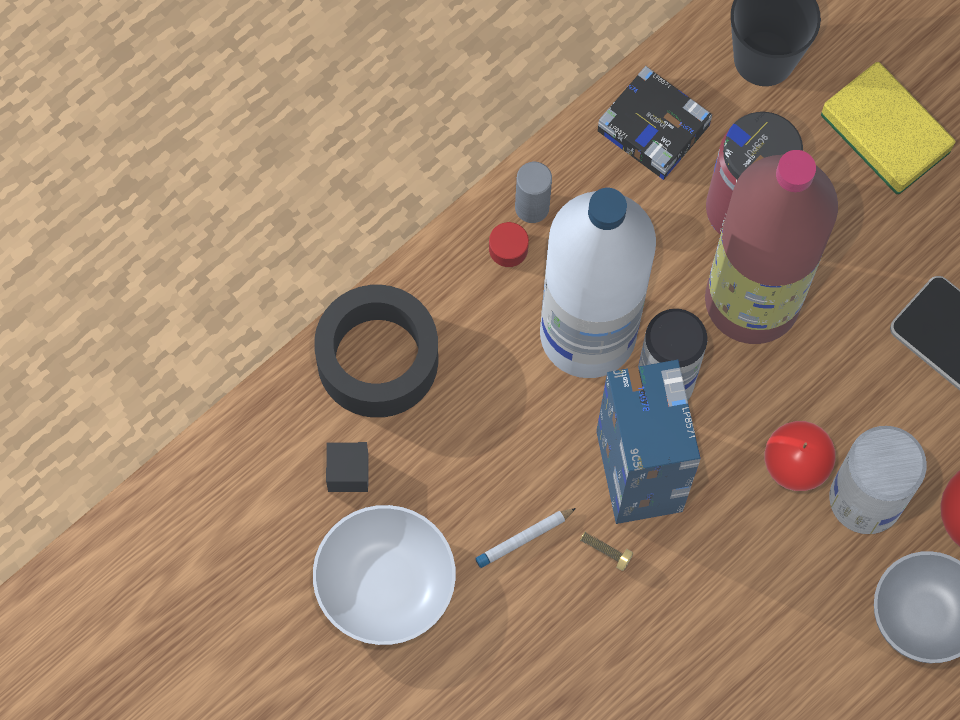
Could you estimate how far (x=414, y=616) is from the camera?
7.131ft

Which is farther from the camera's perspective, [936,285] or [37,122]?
[37,122]

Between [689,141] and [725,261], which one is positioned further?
[689,141]

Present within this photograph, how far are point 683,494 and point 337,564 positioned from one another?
309 millimetres

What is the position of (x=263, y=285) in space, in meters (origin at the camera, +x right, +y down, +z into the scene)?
(-0.267, -0.092, 3.077)

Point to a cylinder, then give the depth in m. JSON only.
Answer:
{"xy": [533, 192], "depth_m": 2.229}

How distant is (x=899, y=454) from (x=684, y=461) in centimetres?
19.5

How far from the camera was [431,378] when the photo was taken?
2.228 meters

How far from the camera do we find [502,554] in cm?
219.2

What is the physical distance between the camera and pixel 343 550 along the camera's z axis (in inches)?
86.20

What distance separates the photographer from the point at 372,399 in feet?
7.197

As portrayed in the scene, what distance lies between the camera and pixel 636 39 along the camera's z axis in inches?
125.43

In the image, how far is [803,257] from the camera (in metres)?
2.059

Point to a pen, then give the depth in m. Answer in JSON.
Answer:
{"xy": [523, 537], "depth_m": 2.194}

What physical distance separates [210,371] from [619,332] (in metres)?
1.003

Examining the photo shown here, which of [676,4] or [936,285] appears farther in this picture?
[676,4]

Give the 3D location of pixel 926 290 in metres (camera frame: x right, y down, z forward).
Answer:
(0.407, -0.063, 2.272)

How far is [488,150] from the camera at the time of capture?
313.6cm

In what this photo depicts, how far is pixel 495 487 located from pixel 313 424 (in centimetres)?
17.3
